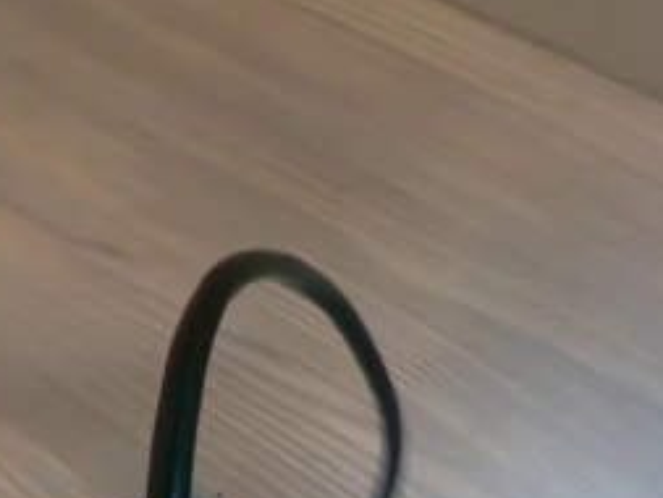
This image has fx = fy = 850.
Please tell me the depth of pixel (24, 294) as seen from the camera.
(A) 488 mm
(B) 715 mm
A
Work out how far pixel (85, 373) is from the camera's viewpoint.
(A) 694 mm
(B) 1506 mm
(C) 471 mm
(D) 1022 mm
C
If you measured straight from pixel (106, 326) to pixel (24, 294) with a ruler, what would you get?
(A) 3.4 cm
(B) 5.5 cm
B
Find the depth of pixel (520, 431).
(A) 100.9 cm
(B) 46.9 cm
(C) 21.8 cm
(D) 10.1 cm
B
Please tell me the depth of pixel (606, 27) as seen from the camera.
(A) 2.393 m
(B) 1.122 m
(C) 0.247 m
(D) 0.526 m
D
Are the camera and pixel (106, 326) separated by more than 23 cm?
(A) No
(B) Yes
B
